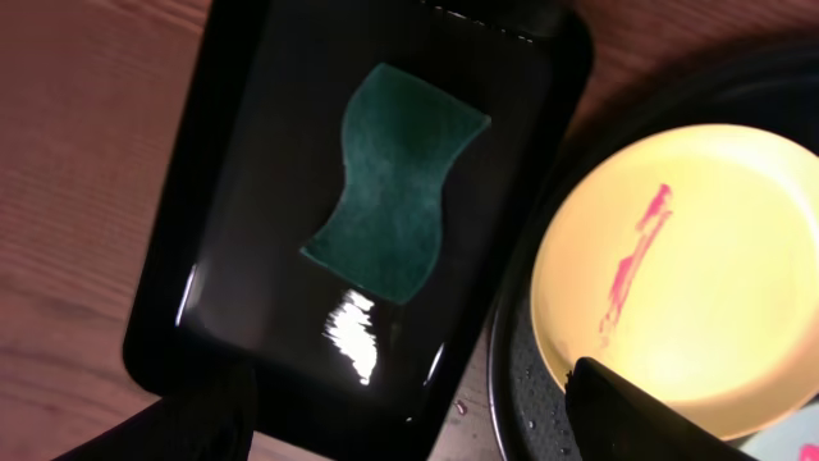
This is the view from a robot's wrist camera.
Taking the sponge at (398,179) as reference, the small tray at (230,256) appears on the left side in the photo.
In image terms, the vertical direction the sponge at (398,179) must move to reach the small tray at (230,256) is down.
